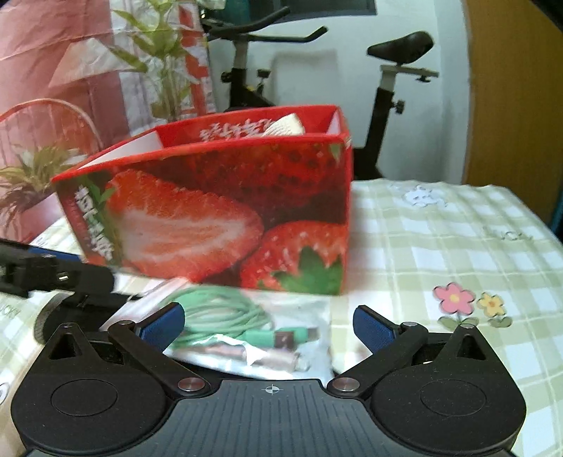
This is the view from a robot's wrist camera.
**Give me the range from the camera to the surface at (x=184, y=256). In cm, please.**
~22.2cm

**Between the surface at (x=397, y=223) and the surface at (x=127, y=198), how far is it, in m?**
~0.288m

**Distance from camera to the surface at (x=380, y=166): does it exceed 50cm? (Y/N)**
Y

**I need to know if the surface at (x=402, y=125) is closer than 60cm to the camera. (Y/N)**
N

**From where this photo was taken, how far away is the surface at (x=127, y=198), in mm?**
~199mm

